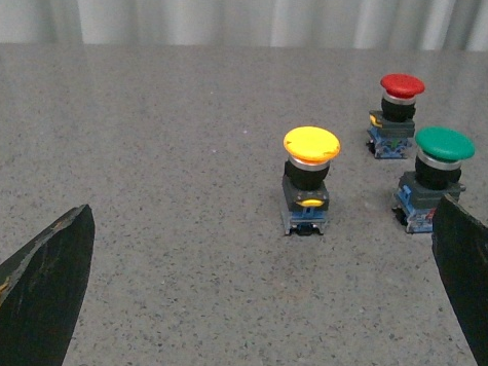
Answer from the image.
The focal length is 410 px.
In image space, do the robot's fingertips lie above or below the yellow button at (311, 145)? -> below
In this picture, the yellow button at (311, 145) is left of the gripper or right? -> right
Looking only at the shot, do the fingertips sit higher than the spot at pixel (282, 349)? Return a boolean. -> true
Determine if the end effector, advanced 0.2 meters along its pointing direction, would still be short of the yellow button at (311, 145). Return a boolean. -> false
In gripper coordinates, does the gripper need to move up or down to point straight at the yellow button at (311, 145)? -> down
